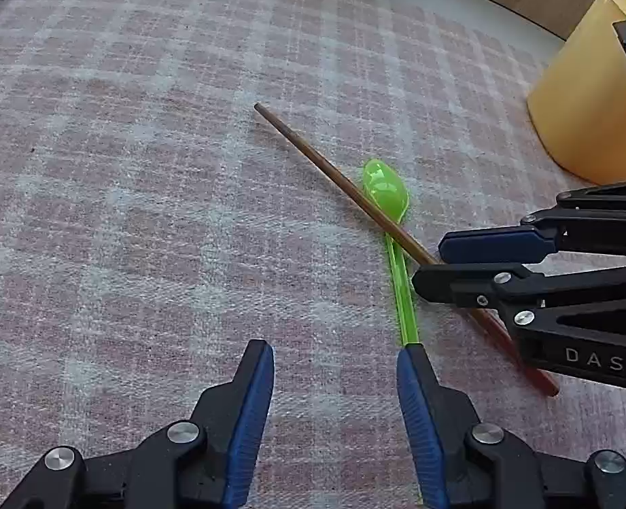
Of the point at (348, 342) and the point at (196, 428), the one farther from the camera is the point at (348, 342).
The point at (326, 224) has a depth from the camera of 20 centimeters.
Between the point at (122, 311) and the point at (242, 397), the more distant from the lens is the point at (122, 311).
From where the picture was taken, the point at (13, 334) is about 13 centimeters away.
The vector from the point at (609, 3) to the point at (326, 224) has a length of 26 centimeters.
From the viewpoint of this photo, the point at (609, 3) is 20 centimeters away.
